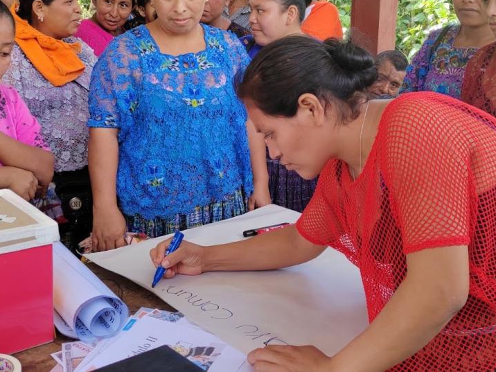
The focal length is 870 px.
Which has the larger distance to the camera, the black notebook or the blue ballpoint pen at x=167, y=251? blue ballpoint pen
